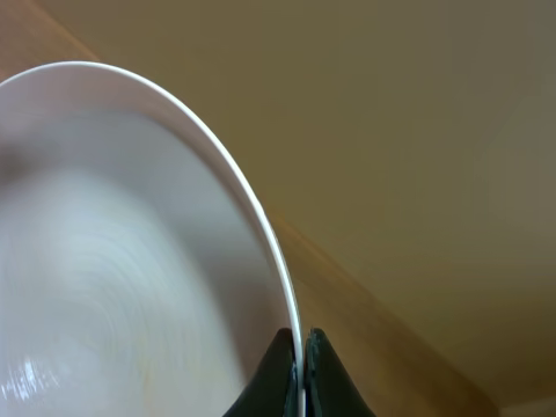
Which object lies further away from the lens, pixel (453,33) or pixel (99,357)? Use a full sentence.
For pixel (453,33) versus pixel (99,357), the deeper object is pixel (453,33).
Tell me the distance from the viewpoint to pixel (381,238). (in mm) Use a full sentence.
Seen from the camera, pixel (381,238) lies at a depth of 628mm.
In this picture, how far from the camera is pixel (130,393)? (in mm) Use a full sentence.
The distance from the camera to pixel (130,393) is 127mm.
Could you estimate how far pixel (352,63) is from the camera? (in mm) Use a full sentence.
The distance from the camera to pixel (352,63) is 476mm.
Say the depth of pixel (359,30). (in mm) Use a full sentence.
From where the picture was taken, pixel (359,30) is about 453mm away.
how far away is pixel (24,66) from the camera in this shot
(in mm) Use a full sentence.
The distance between the lens and pixel (24,66) is 444mm.
